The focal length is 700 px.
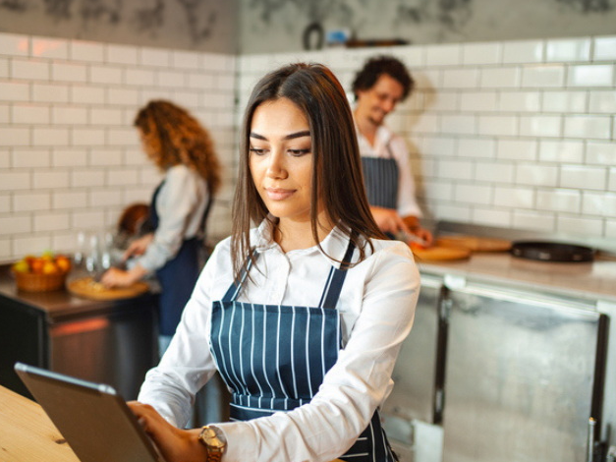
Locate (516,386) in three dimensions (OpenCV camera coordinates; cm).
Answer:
(86, 65, 291)

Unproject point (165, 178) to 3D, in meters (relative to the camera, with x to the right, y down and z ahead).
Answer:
(-0.69, -0.26, 3.41)

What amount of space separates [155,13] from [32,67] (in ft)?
2.91

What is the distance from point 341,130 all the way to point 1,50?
2667 millimetres

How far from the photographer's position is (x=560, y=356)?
9.14 feet

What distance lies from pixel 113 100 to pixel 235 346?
2779 millimetres

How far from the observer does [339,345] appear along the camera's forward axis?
1501 mm

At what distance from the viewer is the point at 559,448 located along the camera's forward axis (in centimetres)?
281

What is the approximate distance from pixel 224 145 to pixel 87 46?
4.00 ft

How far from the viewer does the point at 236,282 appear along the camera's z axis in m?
1.64

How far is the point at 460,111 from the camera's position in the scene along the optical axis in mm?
3802

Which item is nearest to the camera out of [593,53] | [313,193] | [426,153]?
[313,193]

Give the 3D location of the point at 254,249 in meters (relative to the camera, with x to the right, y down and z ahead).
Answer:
(-0.13, 0.04, 1.66)

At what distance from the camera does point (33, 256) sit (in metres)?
3.71

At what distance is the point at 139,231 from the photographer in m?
3.88

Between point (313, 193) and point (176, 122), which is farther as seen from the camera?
point (176, 122)

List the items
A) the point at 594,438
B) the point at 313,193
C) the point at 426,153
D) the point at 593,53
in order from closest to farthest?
the point at 313,193 → the point at 594,438 → the point at 593,53 → the point at 426,153

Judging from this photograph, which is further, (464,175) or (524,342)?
(464,175)

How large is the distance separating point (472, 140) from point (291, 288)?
8.05 feet

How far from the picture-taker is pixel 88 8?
3.84 metres

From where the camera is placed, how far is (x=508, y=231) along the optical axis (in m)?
3.74

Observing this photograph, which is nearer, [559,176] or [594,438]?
[594,438]

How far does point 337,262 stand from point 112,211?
2820 mm
